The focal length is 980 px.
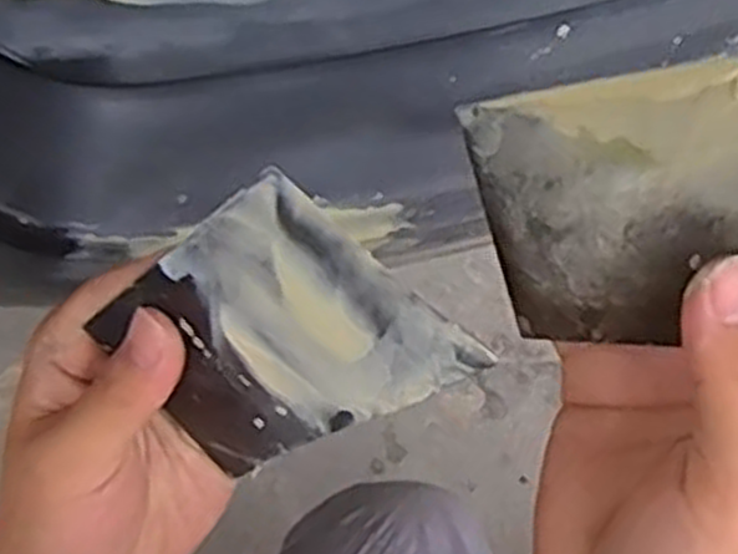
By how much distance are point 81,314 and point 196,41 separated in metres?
0.115

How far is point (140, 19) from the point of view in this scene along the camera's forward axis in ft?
1.090

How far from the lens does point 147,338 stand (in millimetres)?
277

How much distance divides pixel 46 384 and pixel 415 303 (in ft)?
0.442

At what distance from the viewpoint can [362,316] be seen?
24.9 cm

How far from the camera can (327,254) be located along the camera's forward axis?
0.777 feet

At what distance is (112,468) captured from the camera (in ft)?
0.964

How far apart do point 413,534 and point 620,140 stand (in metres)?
0.464

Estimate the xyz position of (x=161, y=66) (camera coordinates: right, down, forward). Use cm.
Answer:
(-8.0, -8.0, 37.6)

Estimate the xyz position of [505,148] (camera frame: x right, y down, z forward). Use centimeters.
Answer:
(3.9, -3.6, 28.4)

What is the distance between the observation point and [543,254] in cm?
29.0

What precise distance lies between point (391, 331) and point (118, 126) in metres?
0.188

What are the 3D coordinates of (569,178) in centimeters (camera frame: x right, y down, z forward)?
(5.5, -2.7, 27.2)

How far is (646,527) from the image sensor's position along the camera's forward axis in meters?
0.244

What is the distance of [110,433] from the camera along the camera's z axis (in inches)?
11.13

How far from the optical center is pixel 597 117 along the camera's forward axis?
0.257 metres
